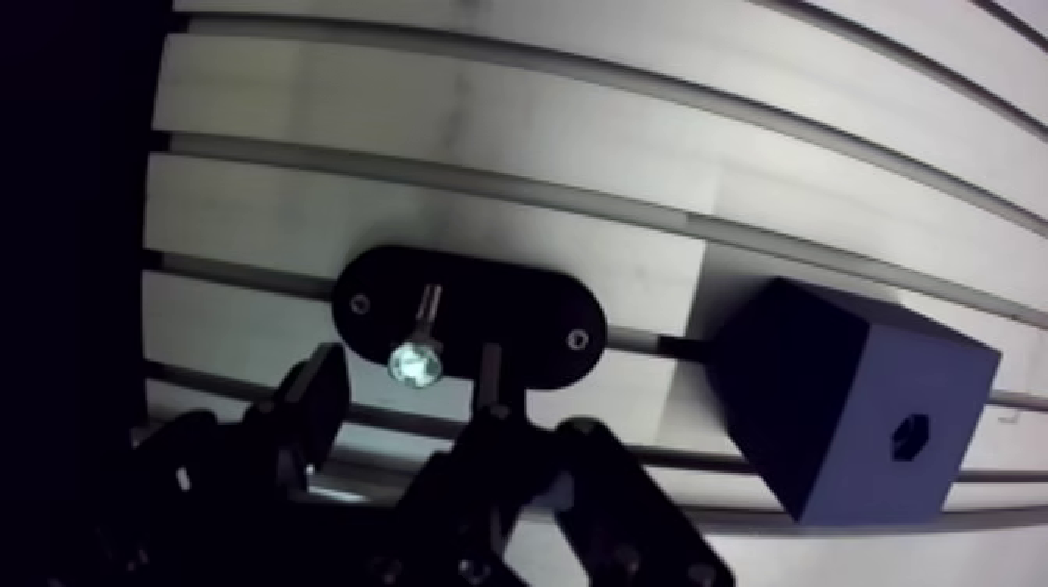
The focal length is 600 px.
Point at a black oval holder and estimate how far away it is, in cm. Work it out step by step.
Location: (515, 306)
Opposite edges: (332, 295), (606, 341)
Span in pixels = sqrt((606 - 332)**2 + (341 - 295)**2) = 278 px
Actual span ~ 10.4 cm
Depth = focal length * actual span / span in pixels = 600 * 10.4 / 278 = 22.4 cm
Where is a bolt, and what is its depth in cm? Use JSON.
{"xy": [576, 337], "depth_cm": 22.3}
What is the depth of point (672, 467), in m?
0.25
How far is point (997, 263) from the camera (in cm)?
23.5
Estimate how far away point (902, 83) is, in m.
0.21
